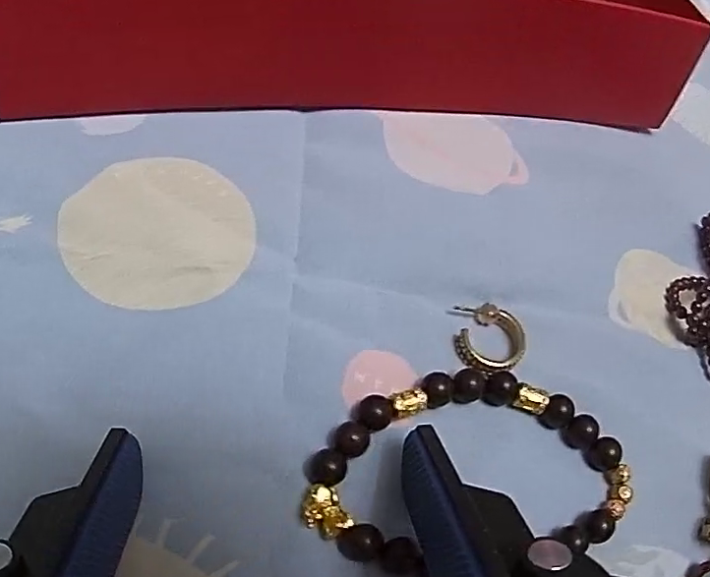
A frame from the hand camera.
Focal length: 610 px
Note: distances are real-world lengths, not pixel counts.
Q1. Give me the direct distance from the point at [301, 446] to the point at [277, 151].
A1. 88 mm

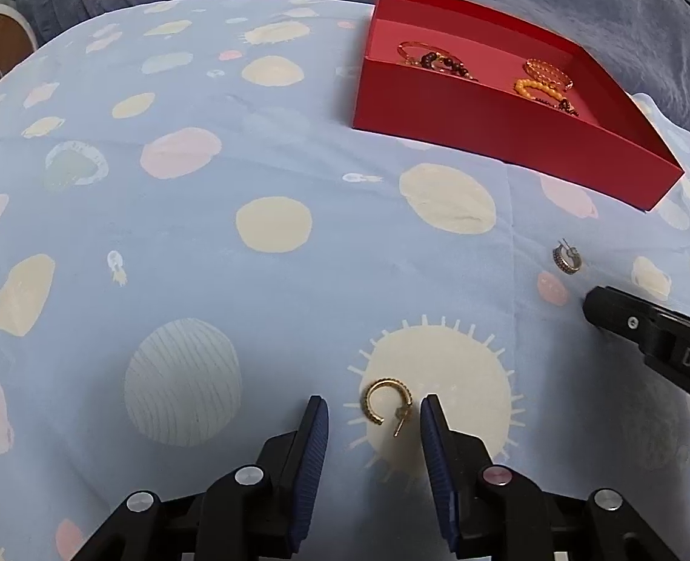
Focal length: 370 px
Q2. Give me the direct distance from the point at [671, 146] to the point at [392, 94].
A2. 431 mm

